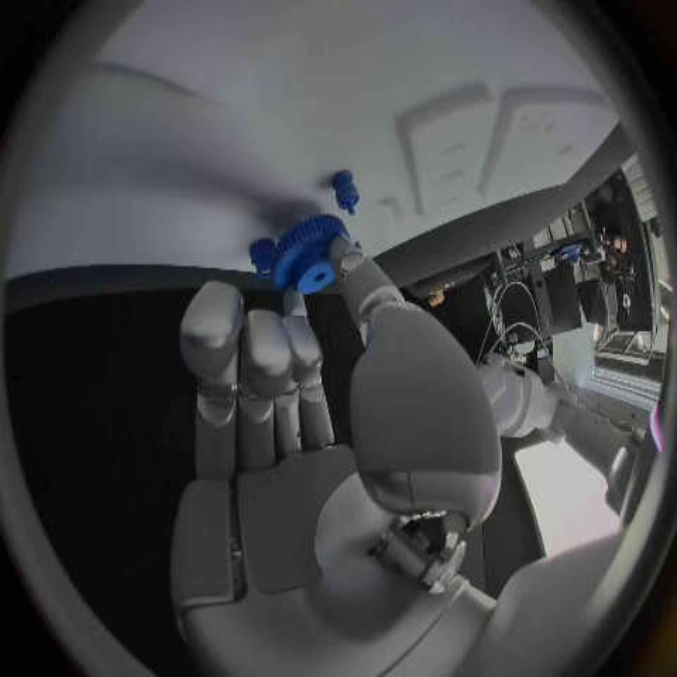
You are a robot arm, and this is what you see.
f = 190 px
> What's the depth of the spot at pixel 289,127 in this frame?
2.4 inches
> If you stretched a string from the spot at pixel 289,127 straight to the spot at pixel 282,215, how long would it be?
2.3 inches
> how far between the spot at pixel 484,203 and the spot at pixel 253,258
9.8 inches
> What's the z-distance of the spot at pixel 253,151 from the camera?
2.6 inches
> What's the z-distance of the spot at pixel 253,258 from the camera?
5.3 inches
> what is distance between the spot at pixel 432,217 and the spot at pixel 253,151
7.4 inches
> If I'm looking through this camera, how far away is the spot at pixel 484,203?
6.1 inches
